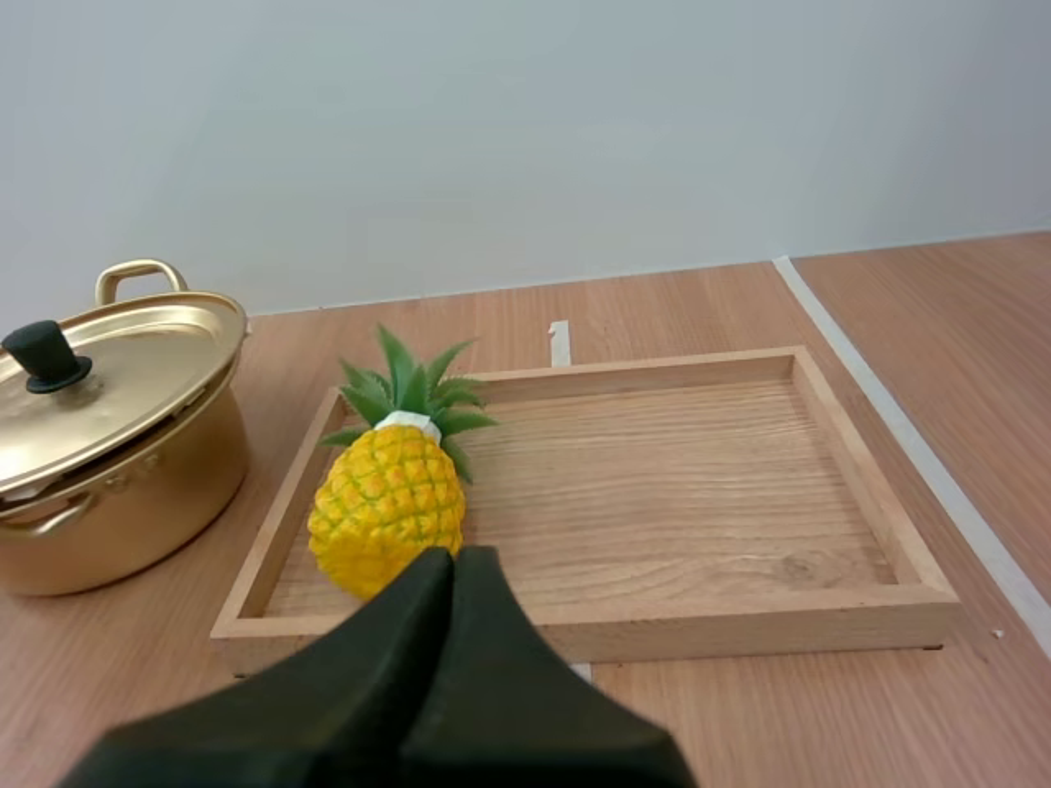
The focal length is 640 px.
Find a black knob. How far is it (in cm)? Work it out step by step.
Location: (38, 345)
Endpoints: (30, 325), (65, 384)
Apparent size = sqrt((65 - 30)**2 + (384 - 325)**2) = 69 px
Real size ~ 2.9 cm
Depth = focal length * real size / apparent size = 640 * 2.9 / 69 = 26.9 cm
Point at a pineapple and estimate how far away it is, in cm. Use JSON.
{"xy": [388, 501], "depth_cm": 22.1}
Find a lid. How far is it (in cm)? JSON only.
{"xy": [89, 378], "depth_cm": 29.1}
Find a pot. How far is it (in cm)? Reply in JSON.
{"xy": [122, 430], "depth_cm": 25.0}
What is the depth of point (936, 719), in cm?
19.7
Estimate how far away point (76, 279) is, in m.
0.487
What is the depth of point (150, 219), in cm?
45.5
